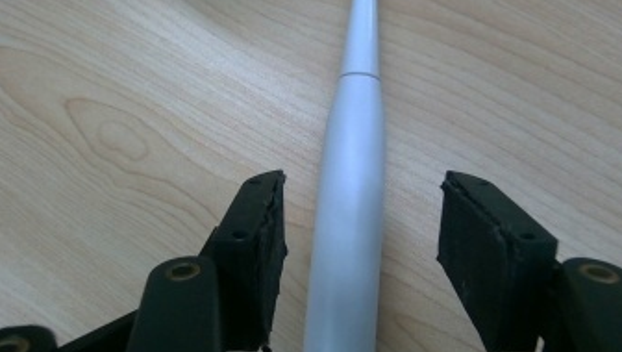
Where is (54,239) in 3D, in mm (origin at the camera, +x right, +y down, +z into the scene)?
(-106, 26, 170)

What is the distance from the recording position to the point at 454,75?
16.2 centimetres

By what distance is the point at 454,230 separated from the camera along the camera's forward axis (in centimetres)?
9.2

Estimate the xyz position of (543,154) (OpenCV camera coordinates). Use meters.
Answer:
(0.091, -0.008, 0.153)

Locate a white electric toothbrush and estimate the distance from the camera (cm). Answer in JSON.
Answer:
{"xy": [350, 184], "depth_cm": 13.8}

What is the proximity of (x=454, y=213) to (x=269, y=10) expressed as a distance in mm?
126

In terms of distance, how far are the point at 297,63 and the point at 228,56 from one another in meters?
0.030

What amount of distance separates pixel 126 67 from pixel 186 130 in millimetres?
40

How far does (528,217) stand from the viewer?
0.074m

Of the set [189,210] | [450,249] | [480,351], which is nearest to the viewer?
[450,249]

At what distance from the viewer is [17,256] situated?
0.561 feet

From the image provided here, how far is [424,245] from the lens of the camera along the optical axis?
15.4 cm

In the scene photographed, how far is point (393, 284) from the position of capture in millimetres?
153

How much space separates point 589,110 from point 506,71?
36mm

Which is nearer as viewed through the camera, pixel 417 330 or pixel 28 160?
pixel 417 330

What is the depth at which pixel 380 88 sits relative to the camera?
15.3 cm

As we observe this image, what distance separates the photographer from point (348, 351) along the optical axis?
13.0 cm
